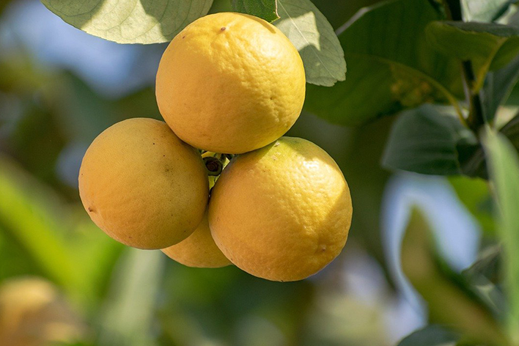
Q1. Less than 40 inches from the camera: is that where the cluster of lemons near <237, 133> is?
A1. Yes

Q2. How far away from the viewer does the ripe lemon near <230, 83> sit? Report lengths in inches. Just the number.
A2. 18.0

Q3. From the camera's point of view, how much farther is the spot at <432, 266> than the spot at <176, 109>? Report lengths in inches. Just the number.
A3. 8.6

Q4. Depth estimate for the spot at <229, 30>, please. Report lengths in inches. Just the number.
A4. 18.2

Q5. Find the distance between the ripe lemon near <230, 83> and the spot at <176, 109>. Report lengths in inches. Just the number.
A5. 1.1

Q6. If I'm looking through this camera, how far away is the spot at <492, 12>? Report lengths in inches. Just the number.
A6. 23.8

